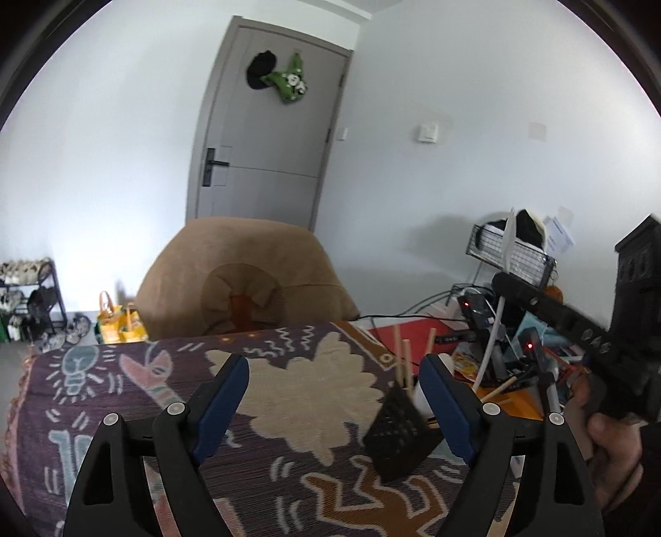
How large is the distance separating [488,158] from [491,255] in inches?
15.51

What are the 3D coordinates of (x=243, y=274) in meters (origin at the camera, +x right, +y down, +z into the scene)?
(-0.226, -0.034, 0.616)

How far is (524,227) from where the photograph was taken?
510 millimetres

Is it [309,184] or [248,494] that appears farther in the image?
[309,184]

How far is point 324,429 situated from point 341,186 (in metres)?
1.433

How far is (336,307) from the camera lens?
624mm

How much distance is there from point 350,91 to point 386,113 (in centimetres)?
47.7

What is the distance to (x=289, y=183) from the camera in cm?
156.8

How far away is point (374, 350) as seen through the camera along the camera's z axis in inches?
19.37

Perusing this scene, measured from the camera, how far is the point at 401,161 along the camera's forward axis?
3.464ft

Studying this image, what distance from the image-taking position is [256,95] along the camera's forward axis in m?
1.160

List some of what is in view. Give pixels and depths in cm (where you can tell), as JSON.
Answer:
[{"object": "black mesh holder", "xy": [398, 433]}, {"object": "counter", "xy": [123, 396]}, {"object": "woven cloth", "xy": [288, 388], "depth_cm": 36.1}]

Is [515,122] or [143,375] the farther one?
[515,122]

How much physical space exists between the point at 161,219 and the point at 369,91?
4.767ft

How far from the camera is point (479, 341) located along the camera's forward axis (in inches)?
19.23

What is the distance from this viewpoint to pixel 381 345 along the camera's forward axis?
20.37 inches

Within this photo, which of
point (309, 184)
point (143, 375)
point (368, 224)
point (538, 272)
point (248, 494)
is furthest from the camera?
point (309, 184)

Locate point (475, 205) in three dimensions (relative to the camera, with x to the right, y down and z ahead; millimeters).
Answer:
(512, -293, 774)
